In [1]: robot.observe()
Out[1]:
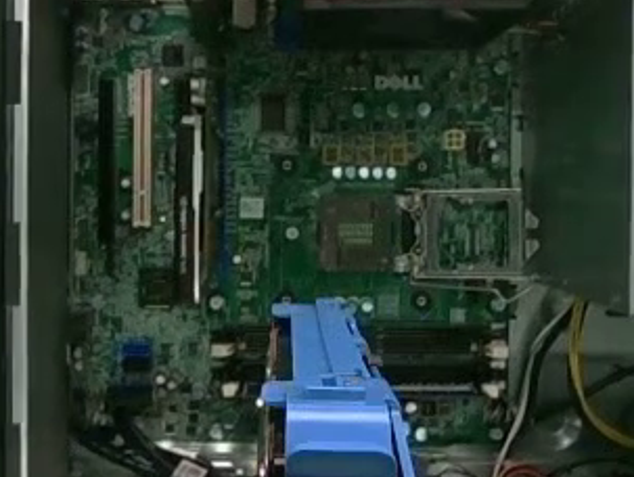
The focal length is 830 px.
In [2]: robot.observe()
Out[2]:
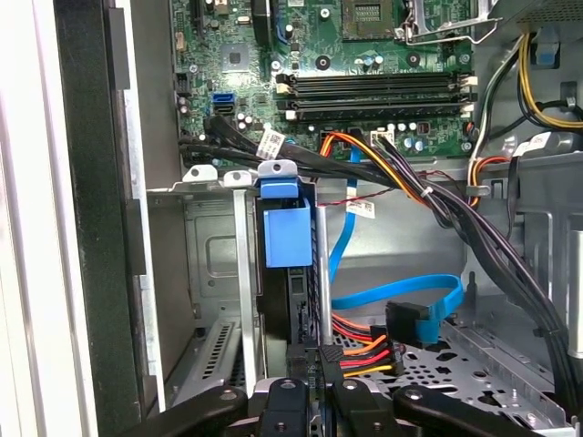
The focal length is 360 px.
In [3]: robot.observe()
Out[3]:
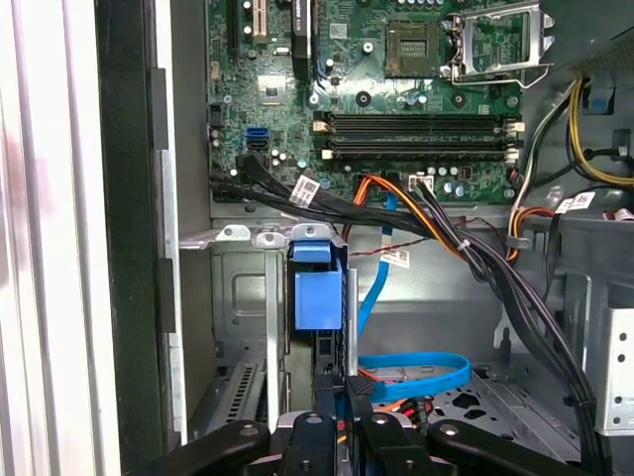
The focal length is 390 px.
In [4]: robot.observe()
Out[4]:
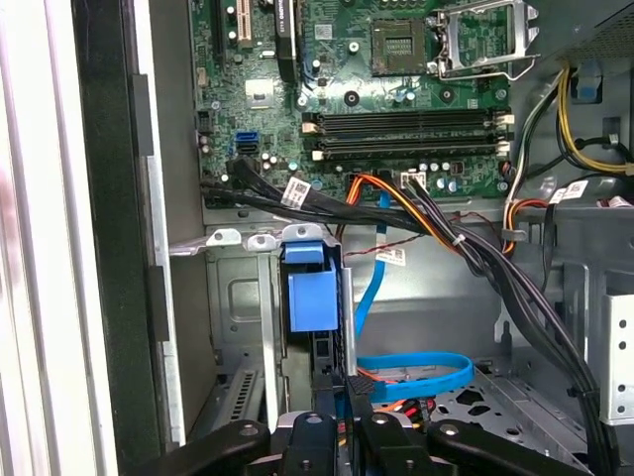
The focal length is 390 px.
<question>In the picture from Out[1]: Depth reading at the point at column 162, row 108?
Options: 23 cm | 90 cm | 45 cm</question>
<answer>45 cm</answer>
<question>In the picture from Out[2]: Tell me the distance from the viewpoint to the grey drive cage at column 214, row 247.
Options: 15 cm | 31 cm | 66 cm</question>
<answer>31 cm</answer>
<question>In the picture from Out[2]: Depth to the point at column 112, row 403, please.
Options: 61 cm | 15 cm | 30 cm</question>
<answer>15 cm</answer>
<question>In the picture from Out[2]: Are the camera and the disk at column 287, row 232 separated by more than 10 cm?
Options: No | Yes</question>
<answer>Yes</answer>
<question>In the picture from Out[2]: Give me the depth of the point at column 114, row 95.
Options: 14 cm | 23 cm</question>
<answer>14 cm</answer>
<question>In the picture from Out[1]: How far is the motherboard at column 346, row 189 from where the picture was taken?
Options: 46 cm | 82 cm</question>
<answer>46 cm</answer>
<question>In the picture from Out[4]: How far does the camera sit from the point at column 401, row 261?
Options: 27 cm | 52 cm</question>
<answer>27 cm</answer>
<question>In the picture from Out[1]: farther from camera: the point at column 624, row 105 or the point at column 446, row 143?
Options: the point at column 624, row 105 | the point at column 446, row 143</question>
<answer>the point at column 446, row 143</answer>
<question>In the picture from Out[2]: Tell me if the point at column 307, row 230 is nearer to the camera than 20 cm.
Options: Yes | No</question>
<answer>Yes</answer>
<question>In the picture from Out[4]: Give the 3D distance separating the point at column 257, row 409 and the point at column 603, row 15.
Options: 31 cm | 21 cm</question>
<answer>31 cm</answer>
